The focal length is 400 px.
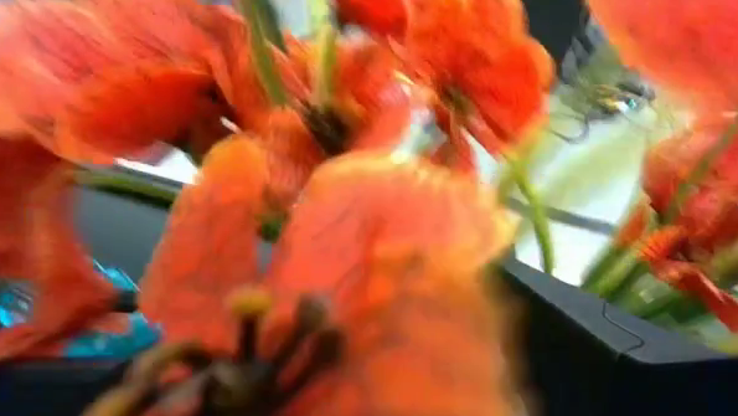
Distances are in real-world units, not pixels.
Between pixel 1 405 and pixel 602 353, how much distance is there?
73 millimetres

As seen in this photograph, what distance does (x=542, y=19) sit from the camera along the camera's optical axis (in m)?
2.134

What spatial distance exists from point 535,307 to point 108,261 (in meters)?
0.407

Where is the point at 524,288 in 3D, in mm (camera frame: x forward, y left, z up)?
(82, -32, -16)

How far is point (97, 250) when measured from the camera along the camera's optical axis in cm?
38.5

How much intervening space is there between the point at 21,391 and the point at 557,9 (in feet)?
8.231

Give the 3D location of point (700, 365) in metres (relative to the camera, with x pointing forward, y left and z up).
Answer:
(0.047, -0.039, -0.019)

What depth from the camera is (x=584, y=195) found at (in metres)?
1.740

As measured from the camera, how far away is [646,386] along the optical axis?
0.054m

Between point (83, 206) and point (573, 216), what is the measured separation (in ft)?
5.460

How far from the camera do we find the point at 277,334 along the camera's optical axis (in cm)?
7.1

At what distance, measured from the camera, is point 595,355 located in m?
0.063

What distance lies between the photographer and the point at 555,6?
2.076 m

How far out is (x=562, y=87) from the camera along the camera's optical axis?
2430 millimetres

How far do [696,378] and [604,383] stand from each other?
0.017 m

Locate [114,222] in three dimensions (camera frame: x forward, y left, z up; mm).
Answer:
(411, 260, -15)

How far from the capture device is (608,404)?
0.061 meters
